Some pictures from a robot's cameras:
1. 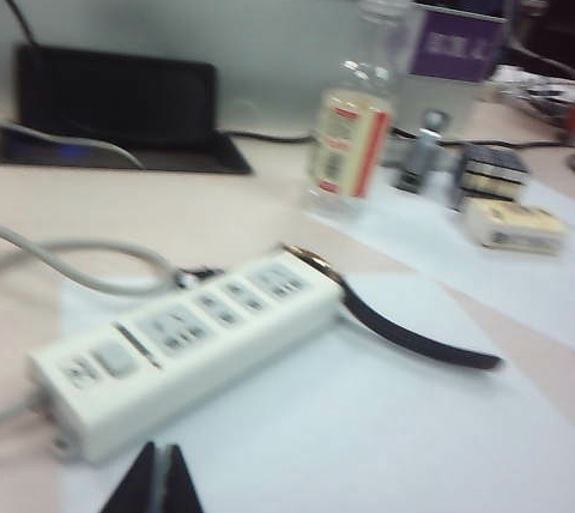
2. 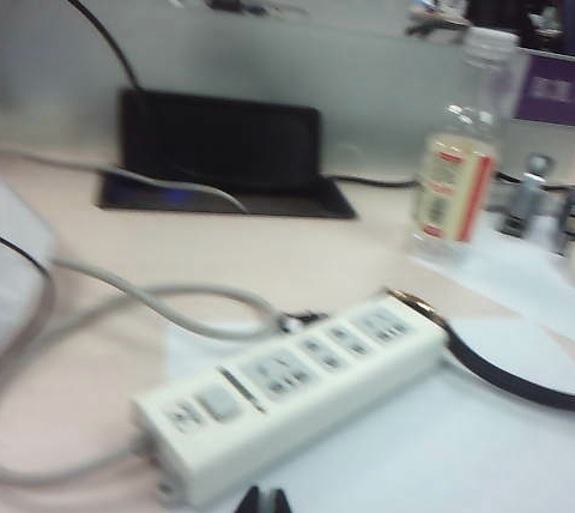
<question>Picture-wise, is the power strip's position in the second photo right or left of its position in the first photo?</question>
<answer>right</answer>
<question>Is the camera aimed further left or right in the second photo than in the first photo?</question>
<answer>left</answer>
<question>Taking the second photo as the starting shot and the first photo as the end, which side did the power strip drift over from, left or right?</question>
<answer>right</answer>
